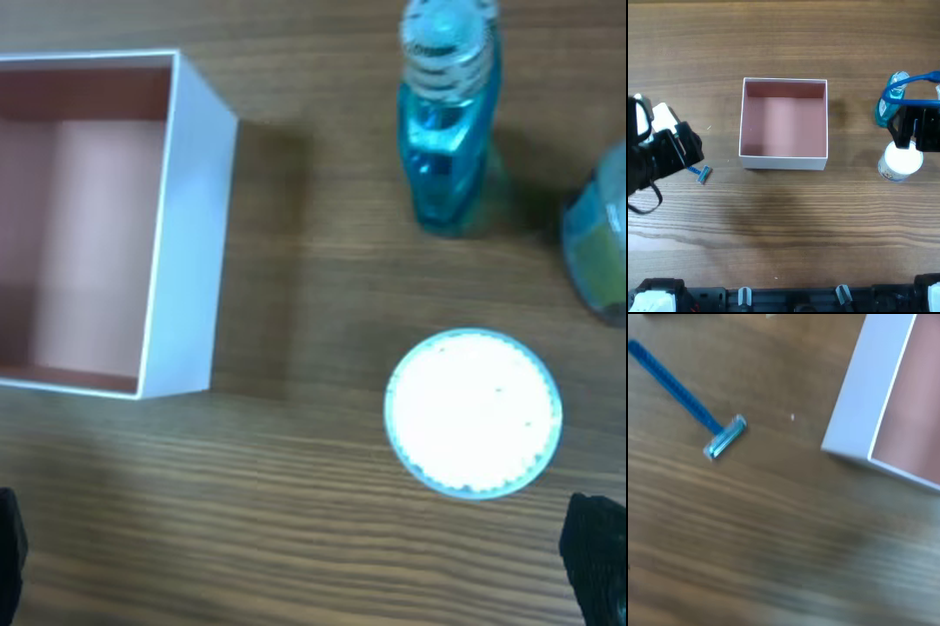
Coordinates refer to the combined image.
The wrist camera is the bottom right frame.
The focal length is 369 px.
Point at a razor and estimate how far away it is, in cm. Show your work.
Position in the image: (684, 402)
Endpoints: (628, 340), (731, 443)
Span in pixels = sqrt((731 - 628)^2 + (443 - 340)^2) = 146 px
True span ≈ 11.7 cm
Distance = focal length * true span / span in pixels = 369 * 11.7 / 146 = 29.6 cm
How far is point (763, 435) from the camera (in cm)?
33.5
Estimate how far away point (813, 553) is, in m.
0.353
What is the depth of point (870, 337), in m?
0.338
